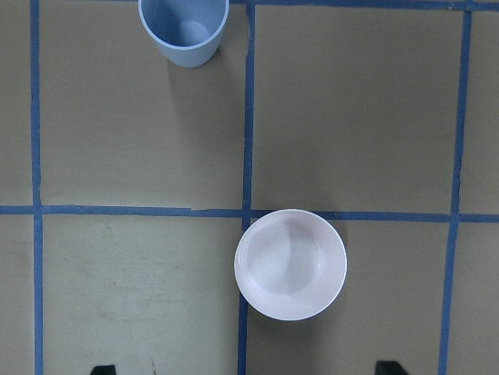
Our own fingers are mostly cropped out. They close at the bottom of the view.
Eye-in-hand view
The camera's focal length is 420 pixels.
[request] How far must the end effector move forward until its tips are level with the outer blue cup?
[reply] roughly 33.1 cm
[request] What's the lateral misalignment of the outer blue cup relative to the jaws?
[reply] left: 3.9 cm
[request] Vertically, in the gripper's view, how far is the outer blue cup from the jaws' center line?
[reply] up: 23.7 cm
